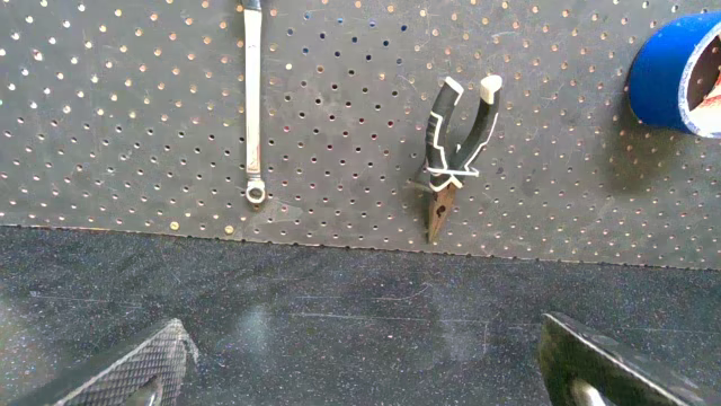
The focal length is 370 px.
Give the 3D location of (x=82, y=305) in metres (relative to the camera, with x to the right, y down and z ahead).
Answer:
(-0.208, 0.078, 0.279)

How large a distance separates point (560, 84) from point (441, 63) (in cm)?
10.6

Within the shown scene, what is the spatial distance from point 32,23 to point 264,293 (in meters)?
0.276

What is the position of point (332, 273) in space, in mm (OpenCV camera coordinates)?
(-19, 65, 343)

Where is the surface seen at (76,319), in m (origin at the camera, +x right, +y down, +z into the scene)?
(-0.204, 0.085, 0.266)

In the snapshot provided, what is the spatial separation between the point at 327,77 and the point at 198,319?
0.219 meters

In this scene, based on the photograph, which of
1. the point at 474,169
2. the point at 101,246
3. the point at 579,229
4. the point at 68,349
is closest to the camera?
the point at 68,349

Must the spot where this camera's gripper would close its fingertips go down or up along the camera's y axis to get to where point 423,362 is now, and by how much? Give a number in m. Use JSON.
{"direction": "down", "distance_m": 0.082}

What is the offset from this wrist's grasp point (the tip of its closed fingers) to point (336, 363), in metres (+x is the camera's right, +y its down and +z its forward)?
(-0.012, 0.079, 0.166)

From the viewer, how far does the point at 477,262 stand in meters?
0.385

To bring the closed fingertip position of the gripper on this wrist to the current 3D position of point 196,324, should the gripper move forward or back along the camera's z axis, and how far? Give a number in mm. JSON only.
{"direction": "forward", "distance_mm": 179}

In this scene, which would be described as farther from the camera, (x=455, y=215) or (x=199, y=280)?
(x=455, y=215)

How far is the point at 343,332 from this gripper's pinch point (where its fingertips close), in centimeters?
20.1

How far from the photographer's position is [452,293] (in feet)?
1.113

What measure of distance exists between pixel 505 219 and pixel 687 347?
0.182 meters

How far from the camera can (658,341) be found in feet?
1.039

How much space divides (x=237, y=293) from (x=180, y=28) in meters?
0.217

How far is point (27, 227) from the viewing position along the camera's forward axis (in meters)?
0.349

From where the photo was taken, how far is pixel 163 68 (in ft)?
0.970

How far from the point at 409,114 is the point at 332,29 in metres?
0.094

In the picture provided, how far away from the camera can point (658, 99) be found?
290 mm

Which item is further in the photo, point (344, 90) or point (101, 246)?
point (101, 246)

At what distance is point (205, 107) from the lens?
1.020 ft

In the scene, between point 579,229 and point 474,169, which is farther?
point 579,229

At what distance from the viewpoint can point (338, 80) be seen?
305 mm

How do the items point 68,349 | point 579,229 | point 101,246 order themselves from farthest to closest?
1. point 579,229
2. point 101,246
3. point 68,349

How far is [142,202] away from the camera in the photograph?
1.131 ft
